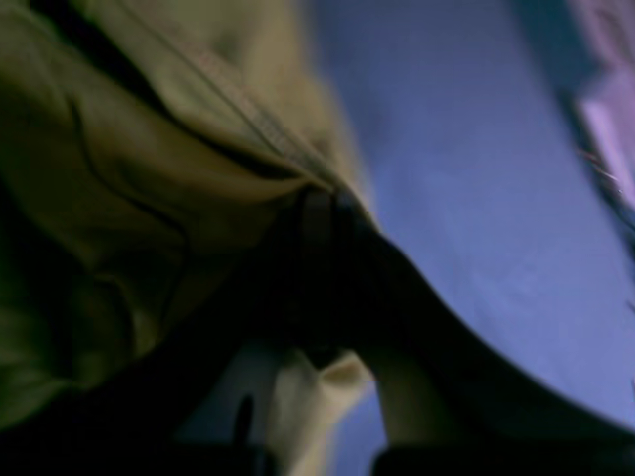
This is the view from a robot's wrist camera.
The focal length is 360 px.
Q1. which one closer to camera, pixel (3, 155) or pixel (524, 180)?
A1. Pixel (3, 155).

Q2. Camera distance of pixel (445, 233)?
A2. Approx. 25.0 centimeters.

Q3. What is the distance between the camera and pixel (374, 19)?
A3. Approx. 23.6 centimeters.

Q4. Along the viewing direction, how far away is pixel (28, 141)?
A4. Approx. 13.7 centimeters.

